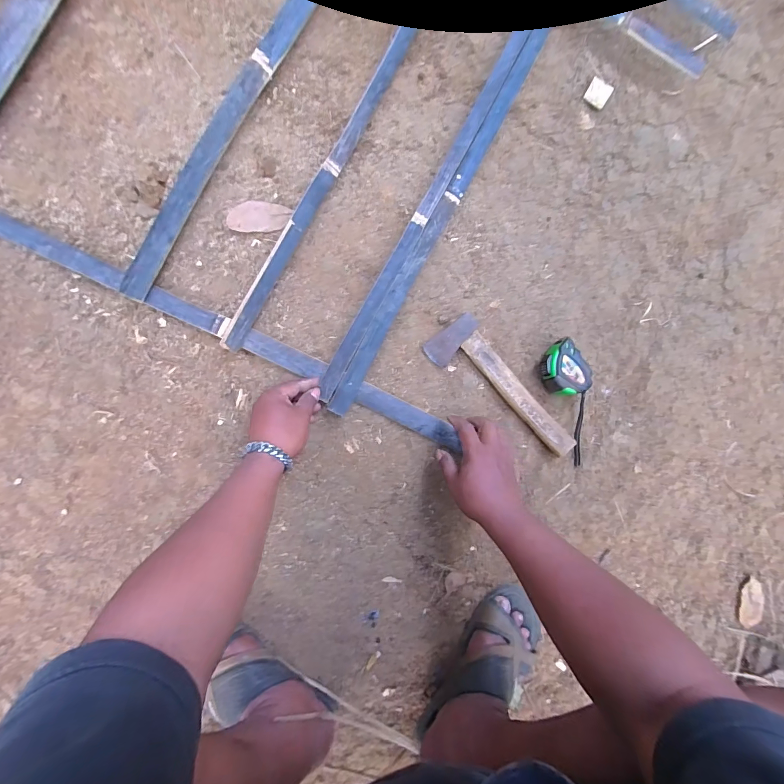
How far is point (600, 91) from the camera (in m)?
0.589
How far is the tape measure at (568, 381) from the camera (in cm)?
58.2
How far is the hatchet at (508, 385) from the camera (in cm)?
58.0
